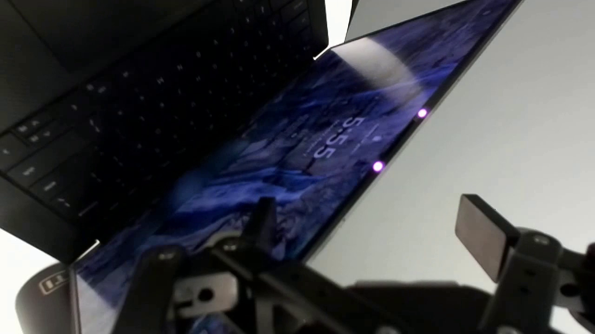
Input: Would you say the point at (45, 218) sits under 10 centimeters away from the camera?
Output: nope
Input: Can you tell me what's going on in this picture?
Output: A robot gripper's black fingers reach over a pale surface where a dark keyboard sits by a lit screen showing a bluish-purple landscape and a clock.
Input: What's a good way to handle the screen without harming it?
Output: Hold it gently by its edges and avoid pressing on the display.
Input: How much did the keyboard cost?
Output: I can't tell its price from the photo.
